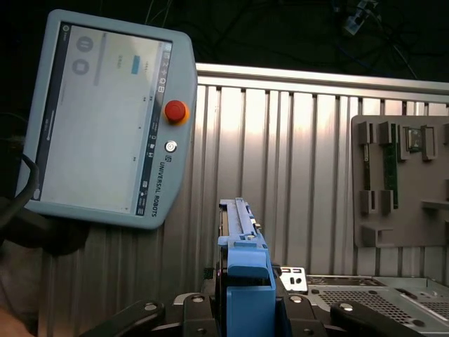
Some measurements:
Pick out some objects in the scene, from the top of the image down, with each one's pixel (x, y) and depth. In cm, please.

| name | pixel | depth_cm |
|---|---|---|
| small green circuit board | [414, 141] | 45.0 |
| small green circuit board | [390, 160] | 44.1 |
| gray plastic holder | [400, 163] | 45.5 |

